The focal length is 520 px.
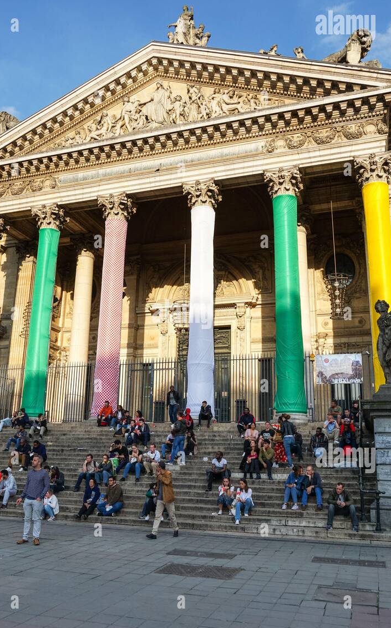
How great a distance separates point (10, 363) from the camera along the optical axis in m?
25.4

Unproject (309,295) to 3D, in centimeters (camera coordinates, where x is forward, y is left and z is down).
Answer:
(2414, -519, -81)

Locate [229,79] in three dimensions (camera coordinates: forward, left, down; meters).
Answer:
(21.88, -1.37, -9.53)

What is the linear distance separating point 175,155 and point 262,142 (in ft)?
11.8

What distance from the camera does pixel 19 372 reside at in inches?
978

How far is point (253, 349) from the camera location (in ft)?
84.4

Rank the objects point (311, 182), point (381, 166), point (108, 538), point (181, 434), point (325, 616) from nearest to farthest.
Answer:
point (325, 616) < point (108, 538) < point (181, 434) < point (381, 166) < point (311, 182)

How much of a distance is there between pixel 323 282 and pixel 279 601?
20.2m

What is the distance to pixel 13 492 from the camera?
13876 millimetres

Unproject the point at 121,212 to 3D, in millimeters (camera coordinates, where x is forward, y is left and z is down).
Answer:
(22608, 3192, -4327)

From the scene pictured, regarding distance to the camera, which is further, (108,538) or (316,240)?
(316,240)

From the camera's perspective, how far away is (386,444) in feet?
36.7

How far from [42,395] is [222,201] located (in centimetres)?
1267

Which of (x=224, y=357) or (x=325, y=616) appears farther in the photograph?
(x=224, y=357)

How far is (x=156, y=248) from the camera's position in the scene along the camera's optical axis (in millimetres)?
28668

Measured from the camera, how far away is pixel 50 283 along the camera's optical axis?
2292 centimetres

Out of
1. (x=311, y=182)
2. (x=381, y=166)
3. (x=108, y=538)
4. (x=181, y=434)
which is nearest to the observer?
(x=108, y=538)

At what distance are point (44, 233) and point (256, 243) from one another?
34.4 feet

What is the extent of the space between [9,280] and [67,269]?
10.7 ft

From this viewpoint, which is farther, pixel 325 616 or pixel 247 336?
pixel 247 336

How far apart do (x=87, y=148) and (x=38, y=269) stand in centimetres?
565

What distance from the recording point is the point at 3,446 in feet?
60.6

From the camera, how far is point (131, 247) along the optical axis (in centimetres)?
2900
